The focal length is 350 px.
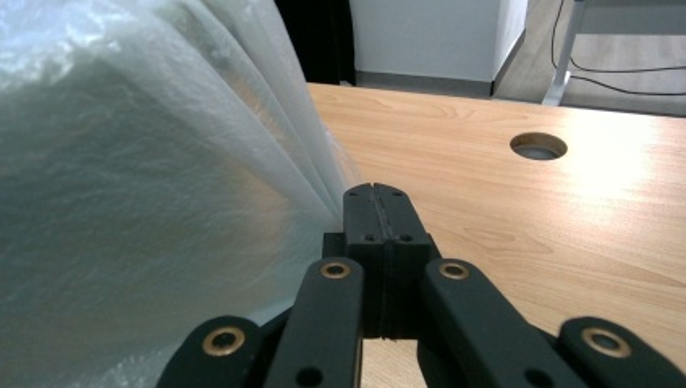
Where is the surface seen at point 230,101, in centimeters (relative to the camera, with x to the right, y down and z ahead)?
(-3.1, -2.6, 9.9)

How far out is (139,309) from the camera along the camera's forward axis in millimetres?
114

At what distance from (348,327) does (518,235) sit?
24.3cm

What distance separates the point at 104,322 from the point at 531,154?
349 millimetres

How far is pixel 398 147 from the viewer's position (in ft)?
1.215

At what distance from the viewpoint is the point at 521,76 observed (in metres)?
1.754

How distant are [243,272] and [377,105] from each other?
36.4 cm

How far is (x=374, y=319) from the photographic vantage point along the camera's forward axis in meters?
0.080

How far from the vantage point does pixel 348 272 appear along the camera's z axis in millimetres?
68

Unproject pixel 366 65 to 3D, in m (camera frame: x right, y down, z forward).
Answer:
(0.132, -0.692, 1.900)

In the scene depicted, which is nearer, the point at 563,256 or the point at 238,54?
the point at 238,54

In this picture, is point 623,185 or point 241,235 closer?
point 241,235

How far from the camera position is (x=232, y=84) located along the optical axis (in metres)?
0.098

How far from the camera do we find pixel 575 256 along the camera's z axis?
239 mm

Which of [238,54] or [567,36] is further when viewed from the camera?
[567,36]

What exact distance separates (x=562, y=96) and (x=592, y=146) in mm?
1499

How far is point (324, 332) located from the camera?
5.3 centimetres
